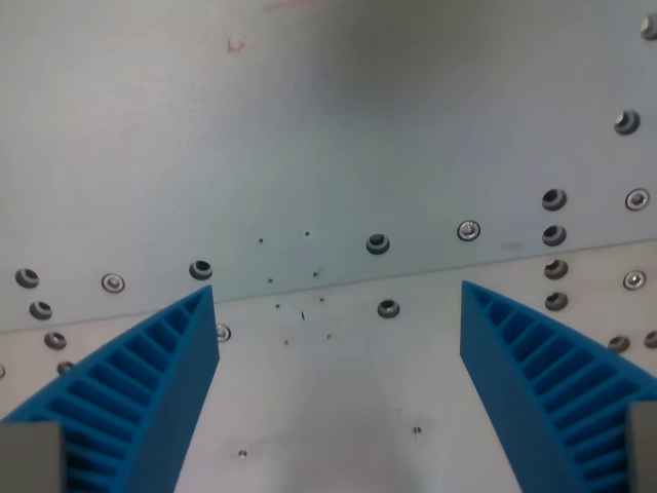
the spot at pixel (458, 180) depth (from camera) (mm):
465
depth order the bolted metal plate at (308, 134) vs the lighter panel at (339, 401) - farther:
lighter panel
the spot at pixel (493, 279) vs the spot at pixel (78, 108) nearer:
spot at pixel (78, 108)
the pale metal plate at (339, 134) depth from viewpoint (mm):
447
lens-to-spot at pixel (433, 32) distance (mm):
416
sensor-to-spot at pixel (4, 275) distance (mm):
496
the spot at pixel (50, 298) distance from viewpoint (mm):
506
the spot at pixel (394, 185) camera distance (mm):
466
